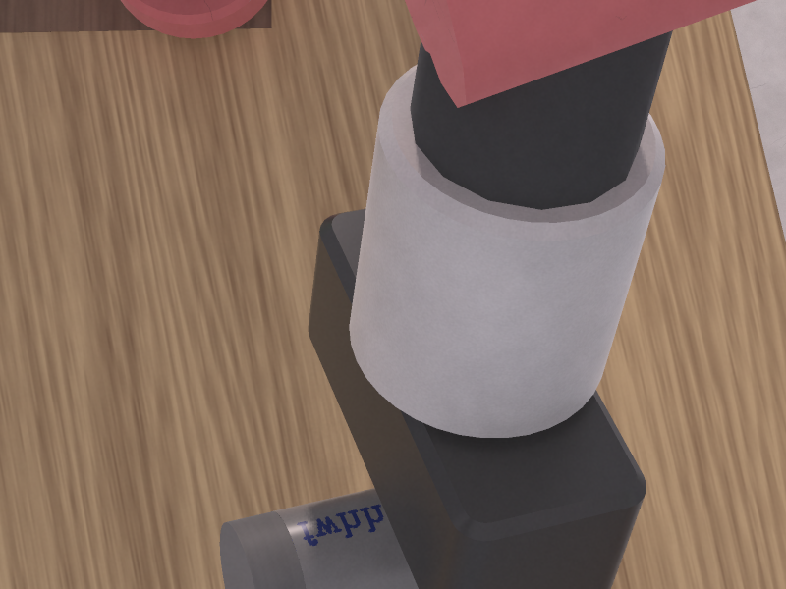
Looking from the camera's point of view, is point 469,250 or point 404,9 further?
point 404,9

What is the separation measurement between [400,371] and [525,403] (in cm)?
3.3

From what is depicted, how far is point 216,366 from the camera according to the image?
95.8cm

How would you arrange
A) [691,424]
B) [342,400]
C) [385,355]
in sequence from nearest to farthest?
[385,355] < [342,400] < [691,424]

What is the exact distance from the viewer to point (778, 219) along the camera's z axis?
0.97 meters

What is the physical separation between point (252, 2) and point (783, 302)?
326mm

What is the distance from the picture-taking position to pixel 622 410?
37.63 inches

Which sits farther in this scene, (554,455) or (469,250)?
(554,455)

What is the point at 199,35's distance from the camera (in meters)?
0.97

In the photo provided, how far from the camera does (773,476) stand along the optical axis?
951mm

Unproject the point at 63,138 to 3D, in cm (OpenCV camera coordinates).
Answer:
(-17.8, -8.4, 97.5)

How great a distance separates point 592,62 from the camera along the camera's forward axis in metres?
0.39

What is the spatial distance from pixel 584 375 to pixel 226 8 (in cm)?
52.9

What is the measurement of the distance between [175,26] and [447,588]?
54.4 cm

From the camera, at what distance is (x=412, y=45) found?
98.3cm

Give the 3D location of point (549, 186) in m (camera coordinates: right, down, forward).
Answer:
(0.036, -0.025, 0.415)

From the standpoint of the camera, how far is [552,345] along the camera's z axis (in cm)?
44.8

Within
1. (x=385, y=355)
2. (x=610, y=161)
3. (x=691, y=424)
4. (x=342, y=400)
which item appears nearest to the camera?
(x=610, y=161)

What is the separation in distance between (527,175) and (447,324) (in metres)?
0.05

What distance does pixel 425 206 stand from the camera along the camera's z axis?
1.388ft

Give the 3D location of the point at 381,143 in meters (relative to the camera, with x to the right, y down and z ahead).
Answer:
(-0.003, -0.036, 0.434)

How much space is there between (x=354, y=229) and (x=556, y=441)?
0.09 m
